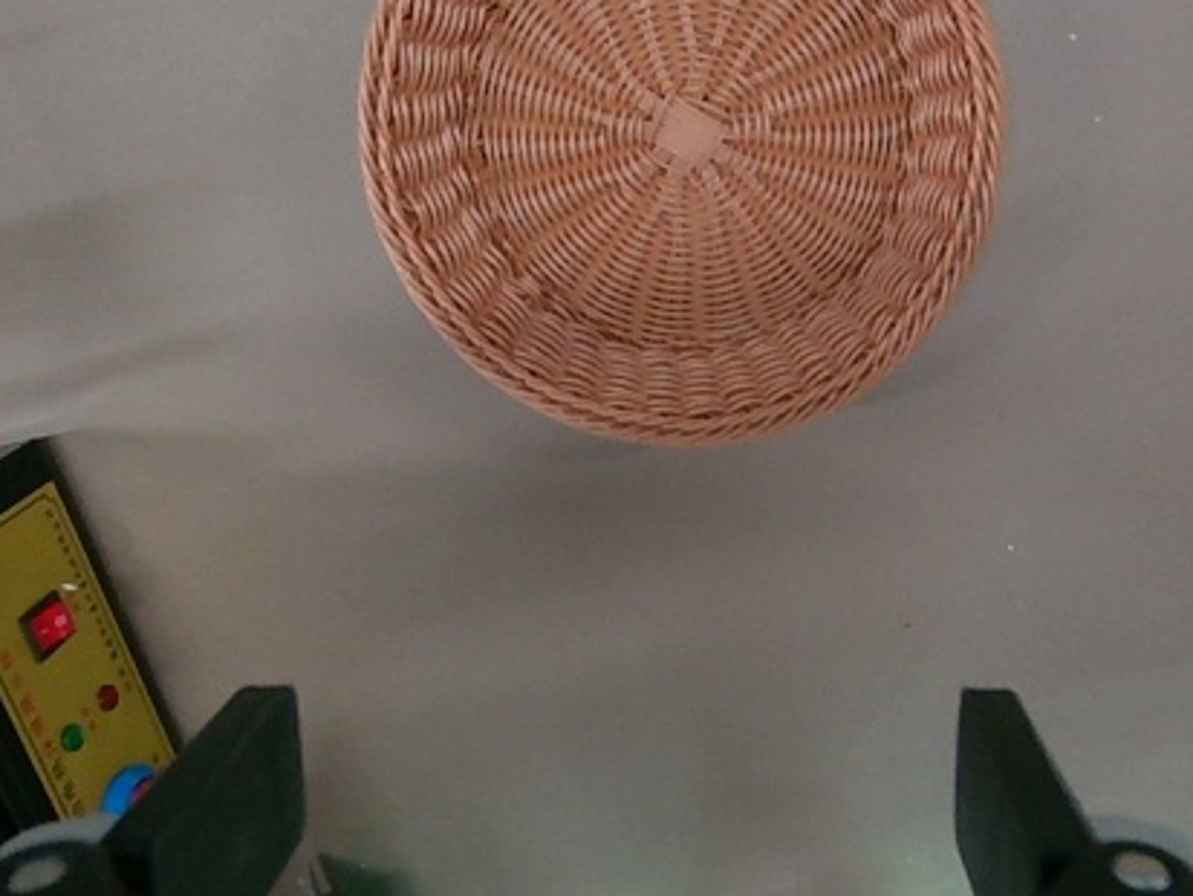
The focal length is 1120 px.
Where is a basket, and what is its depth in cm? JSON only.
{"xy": [686, 79], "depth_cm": 54.2}
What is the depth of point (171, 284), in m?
0.582
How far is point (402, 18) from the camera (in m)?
0.497
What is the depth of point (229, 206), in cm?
57.1
